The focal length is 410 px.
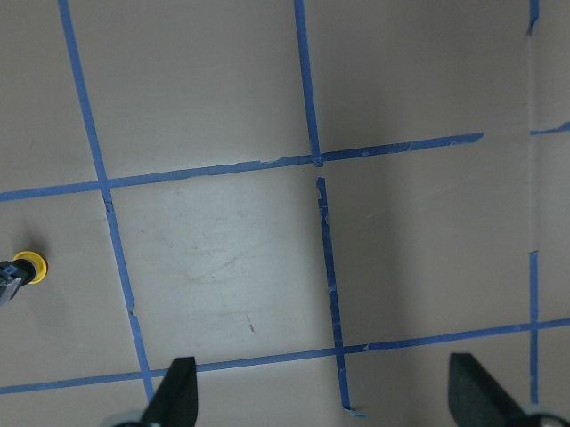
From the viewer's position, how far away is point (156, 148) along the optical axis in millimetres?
455

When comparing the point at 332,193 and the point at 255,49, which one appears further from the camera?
the point at 332,193

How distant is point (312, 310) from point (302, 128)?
0.706 feet

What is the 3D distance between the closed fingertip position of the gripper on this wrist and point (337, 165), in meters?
0.325

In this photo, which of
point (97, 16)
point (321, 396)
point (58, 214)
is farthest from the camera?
point (321, 396)

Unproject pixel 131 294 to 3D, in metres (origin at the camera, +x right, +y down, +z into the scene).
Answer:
(-0.185, 0.094, 0.490)

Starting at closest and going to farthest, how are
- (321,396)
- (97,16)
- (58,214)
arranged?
(97,16), (58,214), (321,396)

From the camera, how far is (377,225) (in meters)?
0.478

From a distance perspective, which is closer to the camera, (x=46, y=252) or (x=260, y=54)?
(x=260, y=54)

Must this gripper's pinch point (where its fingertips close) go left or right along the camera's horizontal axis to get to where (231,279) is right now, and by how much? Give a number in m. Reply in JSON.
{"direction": "left", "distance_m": 0.079}

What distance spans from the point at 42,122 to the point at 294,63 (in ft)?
0.918

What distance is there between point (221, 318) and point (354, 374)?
18.1cm

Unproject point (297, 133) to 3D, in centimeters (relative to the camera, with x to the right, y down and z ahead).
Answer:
(1.1, -9.0, 45.4)

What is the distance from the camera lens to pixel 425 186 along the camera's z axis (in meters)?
0.469

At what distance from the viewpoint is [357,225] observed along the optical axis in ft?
1.567

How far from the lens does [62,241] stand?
1.560 ft

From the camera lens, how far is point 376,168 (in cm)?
46.4

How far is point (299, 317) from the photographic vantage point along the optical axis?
1.641ft

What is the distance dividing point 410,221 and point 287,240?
0.471 ft

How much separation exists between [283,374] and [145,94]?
0.368m

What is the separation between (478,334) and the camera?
0.509 meters

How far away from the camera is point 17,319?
0.495 meters

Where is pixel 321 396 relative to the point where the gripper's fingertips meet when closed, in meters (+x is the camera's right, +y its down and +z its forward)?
(0.030, 0.172, 0.363)

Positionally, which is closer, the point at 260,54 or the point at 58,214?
the point at 260,54

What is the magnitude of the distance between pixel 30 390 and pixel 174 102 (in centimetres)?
40.2

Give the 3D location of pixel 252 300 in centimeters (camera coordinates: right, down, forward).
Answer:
(-4.2, 10.2, 49.4)

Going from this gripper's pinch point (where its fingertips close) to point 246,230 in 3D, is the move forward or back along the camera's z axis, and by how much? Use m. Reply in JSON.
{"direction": "forward", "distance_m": 0.316}
